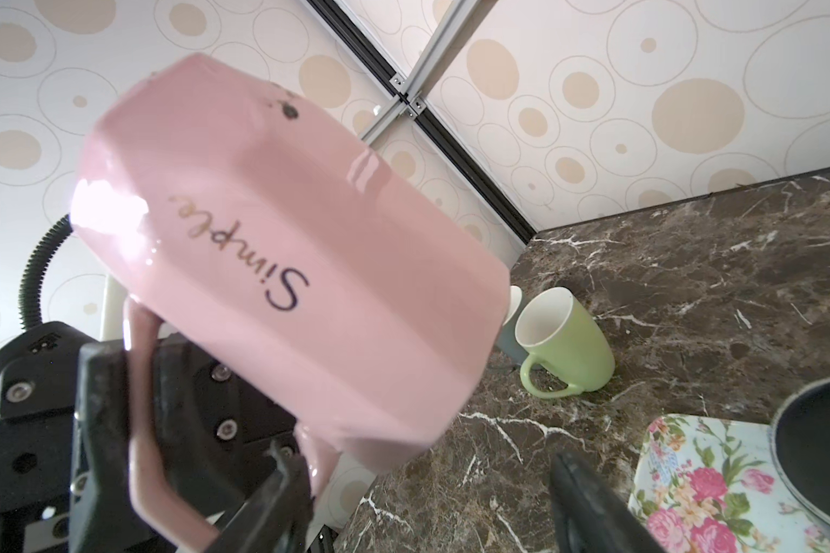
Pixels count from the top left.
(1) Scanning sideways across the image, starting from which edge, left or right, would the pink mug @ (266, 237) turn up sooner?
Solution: left
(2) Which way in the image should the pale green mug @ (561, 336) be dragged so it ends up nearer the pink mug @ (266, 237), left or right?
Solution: left
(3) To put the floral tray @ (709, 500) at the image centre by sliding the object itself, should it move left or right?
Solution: left
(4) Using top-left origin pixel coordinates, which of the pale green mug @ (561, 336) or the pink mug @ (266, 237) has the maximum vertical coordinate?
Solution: the pale green mug
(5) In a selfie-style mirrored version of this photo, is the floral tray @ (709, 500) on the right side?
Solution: no
